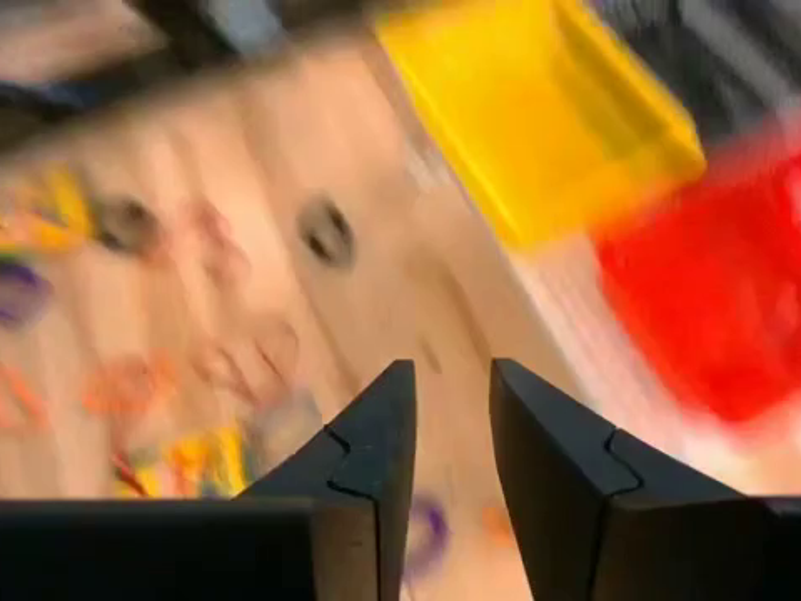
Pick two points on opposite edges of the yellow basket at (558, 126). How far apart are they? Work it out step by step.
Real size ~ 11.4 cm
Opposite edges: (442, 150), (625, 47)
Size in pixels = sqrt((625 - 442)**2 + (150 - 47)**2) = 210 px
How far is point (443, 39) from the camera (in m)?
0.331
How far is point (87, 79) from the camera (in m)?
0.554
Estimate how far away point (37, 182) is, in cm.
53.1
